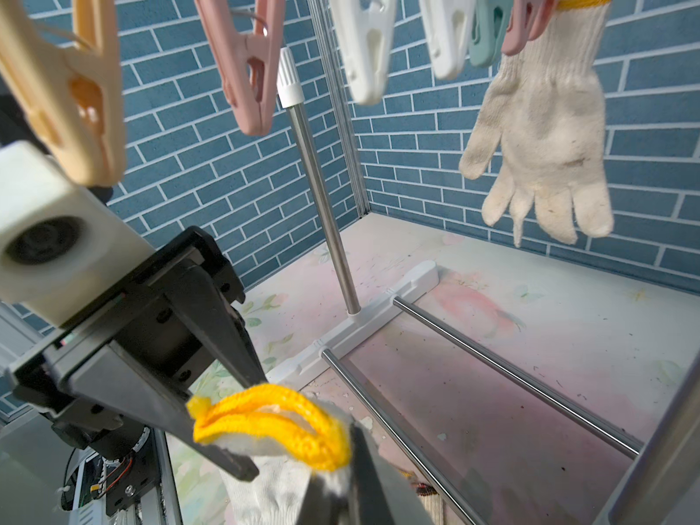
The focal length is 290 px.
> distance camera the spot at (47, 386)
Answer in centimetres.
In this image, the depth of the spot at (47, 386) is roughly 12.1 centimetres.
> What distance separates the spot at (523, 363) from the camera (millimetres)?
The z-distance from the camera to the spot at (523, 363) is 425 millimetres.
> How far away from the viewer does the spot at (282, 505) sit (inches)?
From the viewpoint of this photo, the spot at (282, 505) is 13.2 inches away.
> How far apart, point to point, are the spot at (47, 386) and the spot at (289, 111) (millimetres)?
The vector from the spot at (47, 386) to the spot at (289, 111) has a length of 320 millimetres.
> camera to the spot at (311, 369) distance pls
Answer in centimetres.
The spot at (311, 369) is at a depth of 47.0 centimetres.
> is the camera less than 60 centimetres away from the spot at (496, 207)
Yes.
